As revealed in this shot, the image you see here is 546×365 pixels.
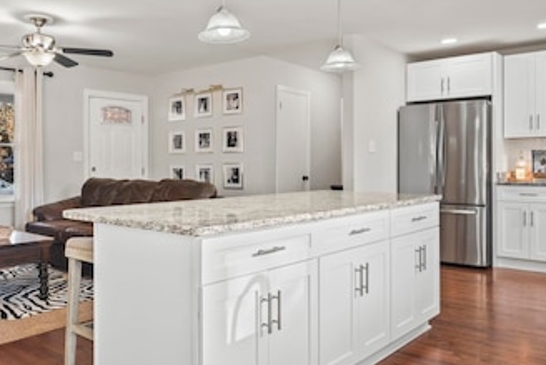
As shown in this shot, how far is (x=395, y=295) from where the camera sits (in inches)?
120

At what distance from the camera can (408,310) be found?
3.22 meters

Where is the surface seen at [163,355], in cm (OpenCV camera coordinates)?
(-41, 64, 191)

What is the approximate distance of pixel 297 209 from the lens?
7.86 ft

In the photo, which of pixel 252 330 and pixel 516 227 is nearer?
pixel 252 330

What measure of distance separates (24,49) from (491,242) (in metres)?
4.84

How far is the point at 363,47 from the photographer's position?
206 inches

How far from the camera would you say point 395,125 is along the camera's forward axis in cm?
594

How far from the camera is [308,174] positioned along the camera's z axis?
6.90 m

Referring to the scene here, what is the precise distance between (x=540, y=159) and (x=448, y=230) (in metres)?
1.23

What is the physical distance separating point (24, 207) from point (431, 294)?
4398 mm

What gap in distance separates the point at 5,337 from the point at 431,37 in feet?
15.2

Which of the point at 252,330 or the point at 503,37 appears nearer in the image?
the point at 252,330

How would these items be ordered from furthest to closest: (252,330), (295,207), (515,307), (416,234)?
(515,307), (416,234), (295,207), (252,330)

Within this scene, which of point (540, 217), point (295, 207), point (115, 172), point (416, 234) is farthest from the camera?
point (115, 172)

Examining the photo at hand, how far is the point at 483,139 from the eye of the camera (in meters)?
5.50

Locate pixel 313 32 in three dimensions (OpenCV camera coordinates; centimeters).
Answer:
(37, -144, 500)

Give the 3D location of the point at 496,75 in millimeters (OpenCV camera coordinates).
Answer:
(2255, -1100, 5592)

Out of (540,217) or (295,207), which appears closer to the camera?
(295,207)

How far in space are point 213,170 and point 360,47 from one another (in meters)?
2.47

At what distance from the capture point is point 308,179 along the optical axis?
6.90 meters

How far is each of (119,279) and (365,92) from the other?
150 inches

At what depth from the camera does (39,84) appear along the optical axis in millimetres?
5669
